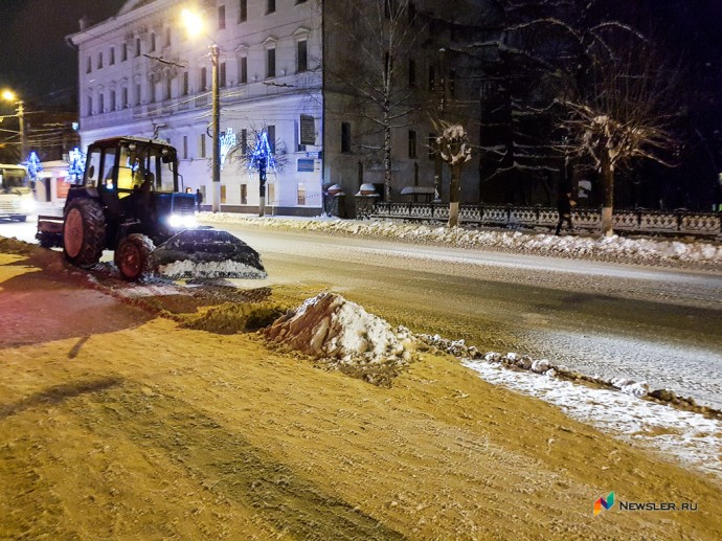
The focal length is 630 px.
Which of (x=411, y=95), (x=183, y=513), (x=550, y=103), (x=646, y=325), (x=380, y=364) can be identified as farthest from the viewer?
(x=411, y=95)

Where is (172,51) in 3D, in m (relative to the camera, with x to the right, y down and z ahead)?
(-15.43, -17.87, 51.41)

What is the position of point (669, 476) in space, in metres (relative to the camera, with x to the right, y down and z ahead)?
(2.17, 1.45, 4.43)

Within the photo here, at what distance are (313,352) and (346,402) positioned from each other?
148cm

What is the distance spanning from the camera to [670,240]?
72.4ft

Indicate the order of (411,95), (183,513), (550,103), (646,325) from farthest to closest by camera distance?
(411,95), (550,103), (646,325), (183,513)

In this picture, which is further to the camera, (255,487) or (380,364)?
(380,364)

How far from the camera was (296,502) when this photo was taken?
395 cm

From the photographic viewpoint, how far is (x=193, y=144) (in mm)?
50344

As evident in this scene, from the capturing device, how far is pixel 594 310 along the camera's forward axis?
10320 mm

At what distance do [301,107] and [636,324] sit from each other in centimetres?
3485

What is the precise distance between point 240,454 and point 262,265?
9.63m

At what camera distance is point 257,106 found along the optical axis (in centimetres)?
4394

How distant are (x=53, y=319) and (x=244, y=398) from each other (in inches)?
180

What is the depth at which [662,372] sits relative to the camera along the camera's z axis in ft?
22.9

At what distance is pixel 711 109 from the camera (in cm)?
3728

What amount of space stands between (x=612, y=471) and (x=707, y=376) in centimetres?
310

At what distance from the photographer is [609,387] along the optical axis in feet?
21.0

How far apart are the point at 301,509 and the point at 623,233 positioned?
2302 cm

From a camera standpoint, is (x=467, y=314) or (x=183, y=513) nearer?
(x=183, y=513)

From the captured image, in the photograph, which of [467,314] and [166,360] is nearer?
[166,360]

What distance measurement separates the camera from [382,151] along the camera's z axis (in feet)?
141

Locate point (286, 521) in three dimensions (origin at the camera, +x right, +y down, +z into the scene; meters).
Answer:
(-0.44, 1.49, 3.73)
